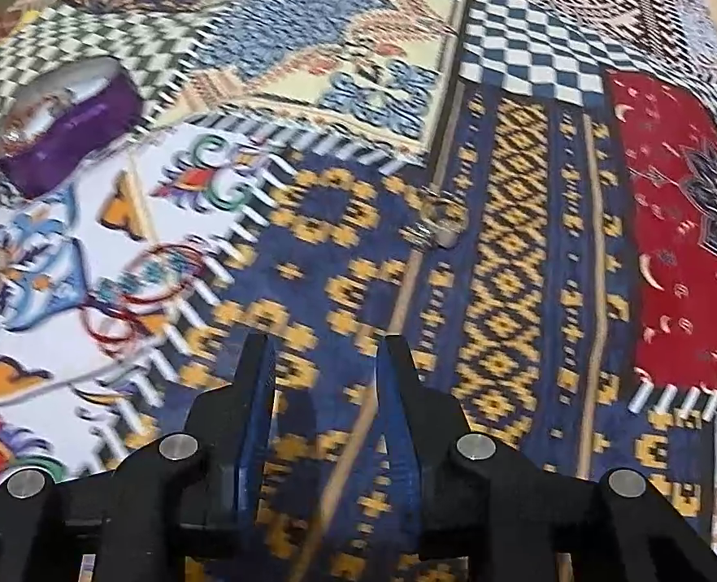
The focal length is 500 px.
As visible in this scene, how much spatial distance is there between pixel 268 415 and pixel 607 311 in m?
0.13

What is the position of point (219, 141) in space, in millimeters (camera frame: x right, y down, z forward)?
(-63, -67, 215)

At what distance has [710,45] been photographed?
32.8 centimetres

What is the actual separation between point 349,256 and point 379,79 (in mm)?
105

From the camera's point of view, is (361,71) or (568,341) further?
(361,71)

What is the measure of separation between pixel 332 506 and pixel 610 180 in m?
0.18

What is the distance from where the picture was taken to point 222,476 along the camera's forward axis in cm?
7.7

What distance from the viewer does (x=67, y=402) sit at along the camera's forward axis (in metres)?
0.14

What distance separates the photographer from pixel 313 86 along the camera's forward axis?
22.6 cm

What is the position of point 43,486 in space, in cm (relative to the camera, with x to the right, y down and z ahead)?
(-4.9, 3.3, 6.4)

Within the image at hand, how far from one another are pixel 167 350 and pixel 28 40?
0.38 m

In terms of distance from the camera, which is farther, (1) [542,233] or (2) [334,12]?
(2) [334,12]

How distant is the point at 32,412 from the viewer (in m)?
0.14

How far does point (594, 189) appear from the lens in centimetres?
20.2

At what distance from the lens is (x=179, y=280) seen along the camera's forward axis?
0.558 feet

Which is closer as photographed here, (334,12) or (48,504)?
(48,504)

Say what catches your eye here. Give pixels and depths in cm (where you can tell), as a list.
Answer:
- bedspread (538, 147): 22.4 cm
- tin (75, 135): 24.7 cm
- red bracelet (148, 293)

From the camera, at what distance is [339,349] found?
159 millimetres
